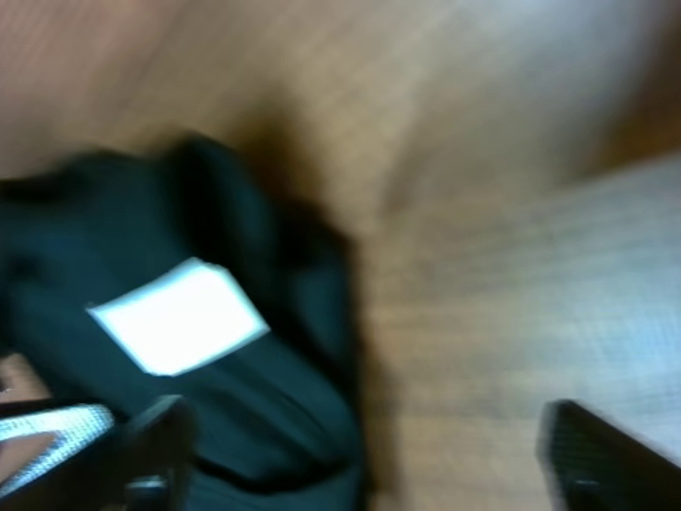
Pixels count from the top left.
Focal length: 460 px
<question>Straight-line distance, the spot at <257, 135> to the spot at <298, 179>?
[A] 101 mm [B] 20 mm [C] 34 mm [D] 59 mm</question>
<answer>[B] 20 mm</answer>
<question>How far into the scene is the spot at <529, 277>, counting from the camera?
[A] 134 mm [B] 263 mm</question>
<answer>[A] 134 mm</answer>
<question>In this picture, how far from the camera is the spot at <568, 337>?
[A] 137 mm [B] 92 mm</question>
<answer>[A] 137 mm</answer>
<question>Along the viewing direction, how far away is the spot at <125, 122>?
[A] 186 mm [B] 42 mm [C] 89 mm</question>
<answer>[A] 186 mm</answer>
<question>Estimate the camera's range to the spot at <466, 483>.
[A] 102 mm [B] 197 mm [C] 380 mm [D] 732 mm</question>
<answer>[B] 197 mm</answer>
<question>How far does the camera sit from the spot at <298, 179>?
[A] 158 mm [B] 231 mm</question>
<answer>[A] 158 mm</answer>
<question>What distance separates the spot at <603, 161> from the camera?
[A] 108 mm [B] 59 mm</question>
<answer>[A] 108 mm</answer>
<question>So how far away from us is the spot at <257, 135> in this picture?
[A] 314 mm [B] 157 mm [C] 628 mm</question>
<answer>[B] 157 mm</answer>
